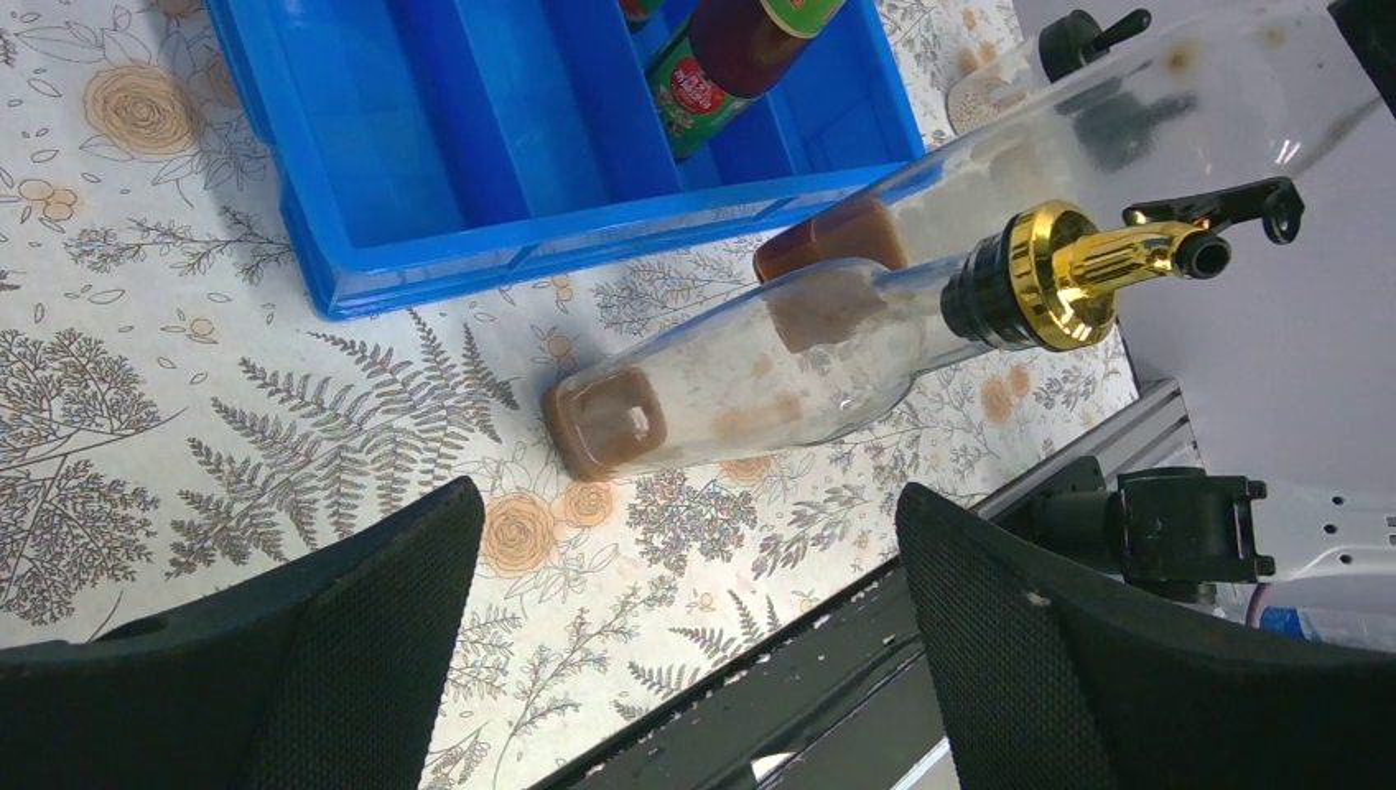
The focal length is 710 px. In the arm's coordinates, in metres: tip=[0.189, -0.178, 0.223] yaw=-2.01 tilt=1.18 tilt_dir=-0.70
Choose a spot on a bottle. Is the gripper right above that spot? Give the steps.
Bottle: at (797, 362)
Where the gripper would land: (446, 530)
Error right in the picture ≈ 0.059 m
Error up in the picture ≈ 0.046 m
Picture right, in the arm's axes = (cos(yaw), sin(yaw)) = (cos(-2.01), sin(-2.01)) = (-0.425, -0.905)
Picture up, in the arm's axes = (-sin(yaw), cos(yaw)) = (0.905, -0.425)
Move = error right × picture right + error up × picture up = 0.059 × (-0.425, -0.905) + 0.046 × (0.905, -0.425) = (0.017, -0.073) m
Goal = tip + move = (0.189, -0.178) + (0.017, -0.073) = (0.206, -0.251) m
Length of the move = √(0.017² + (-0.073)²) = 0.075 m
Lined up (within 0.02 m)? 0.075 ≥ 0.02, so no
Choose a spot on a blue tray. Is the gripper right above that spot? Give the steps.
Blue tray: at (453, 116)
Where the gripper would land: (446, 530)
Error right in the picture ≈ -0.020 m
Error up in the picture ≈ 0.194 m
Picture right, in the arm's axes = (cos(yaw), sin(yaw)) = (cos(-2.01), sin(-2.01)) = (-0.425, -0.905)
Picture up, in the arm's axes = (-sin(yaw), cos(yaw)) = (0.905, -0.425)
Move = error right × picture right + error up × picture up = -0.020 × (-0.425, -0.905) + 0.194 × (0.905, -0.425) = (0.184, -0.064) m
Goal = tip + move = (0.189, -0.178) + (0.184, -0.064) = (0.373, -0.242) m
Length of the move = √(0.184² + (-0.064)²) = 0.195 m
Lined up (within 0.02 m)? 0.195 ≥ 0.02, so no
